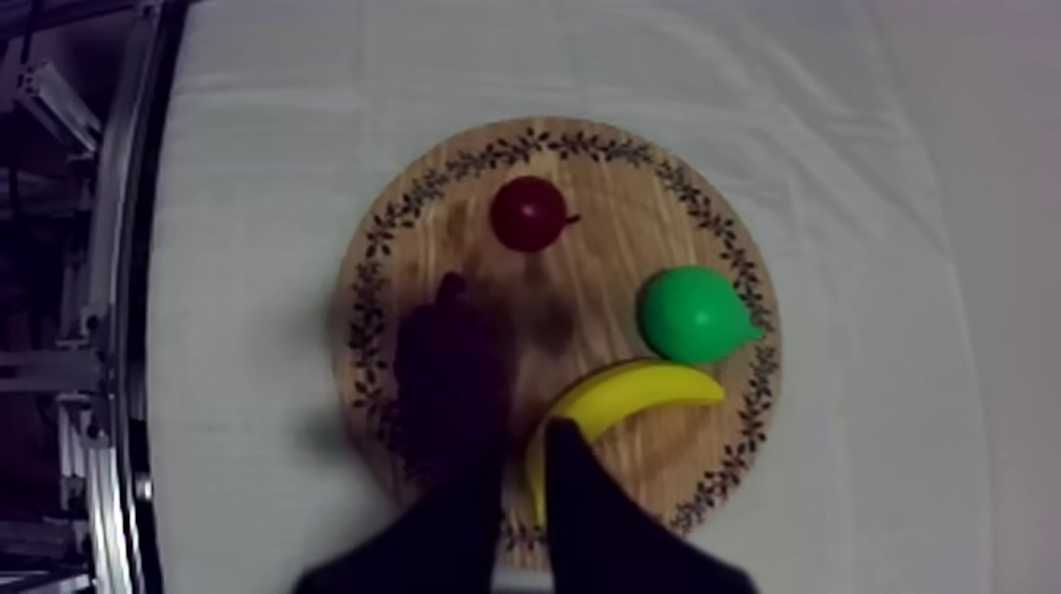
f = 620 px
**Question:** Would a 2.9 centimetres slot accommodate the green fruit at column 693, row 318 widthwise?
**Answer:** No.

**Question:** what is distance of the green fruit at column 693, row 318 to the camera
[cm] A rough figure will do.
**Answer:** It's about 36 centimetres away.

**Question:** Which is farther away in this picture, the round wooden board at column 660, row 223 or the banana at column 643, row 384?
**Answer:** The round wooden board, it's more distant.

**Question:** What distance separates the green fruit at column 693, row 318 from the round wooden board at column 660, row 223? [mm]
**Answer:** Roughly 92 millimetres in a straight line.

